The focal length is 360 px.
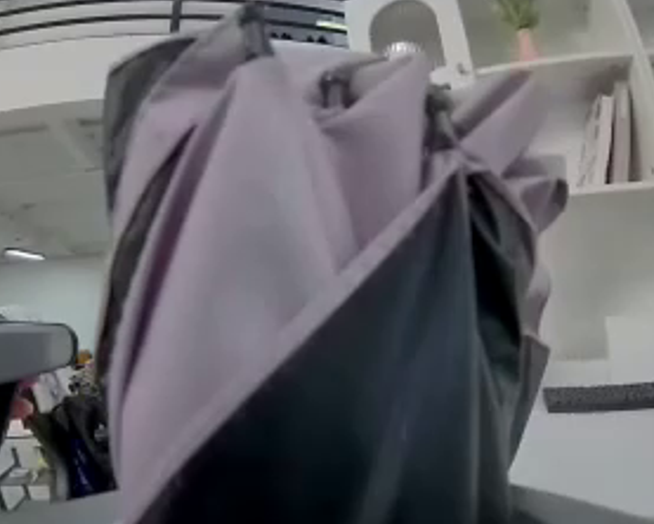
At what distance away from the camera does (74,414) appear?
3.442 ft

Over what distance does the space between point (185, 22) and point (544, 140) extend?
8.138ft

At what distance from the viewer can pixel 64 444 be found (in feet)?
3.247

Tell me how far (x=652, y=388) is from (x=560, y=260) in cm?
44.8

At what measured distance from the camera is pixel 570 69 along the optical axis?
2.360 ft

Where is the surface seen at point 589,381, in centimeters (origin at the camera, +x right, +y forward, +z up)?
(72.3, 80.4, -31.6)

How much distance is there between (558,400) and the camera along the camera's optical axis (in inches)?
29.00

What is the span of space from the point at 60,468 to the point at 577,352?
171.8 centimetres

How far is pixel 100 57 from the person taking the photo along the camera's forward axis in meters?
1.820

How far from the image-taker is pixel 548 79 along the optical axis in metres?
0.767

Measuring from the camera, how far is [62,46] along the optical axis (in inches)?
68.54

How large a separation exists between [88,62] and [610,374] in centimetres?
282.8

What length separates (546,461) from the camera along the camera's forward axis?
0.519m

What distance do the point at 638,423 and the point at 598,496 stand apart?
321 mm

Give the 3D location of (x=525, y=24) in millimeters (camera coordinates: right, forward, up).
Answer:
(503, 777, 634)

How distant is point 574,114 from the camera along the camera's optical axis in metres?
0.872

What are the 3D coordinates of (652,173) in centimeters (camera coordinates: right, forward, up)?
(74.8, 64.1, 22.7)

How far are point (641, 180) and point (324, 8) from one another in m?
2.800
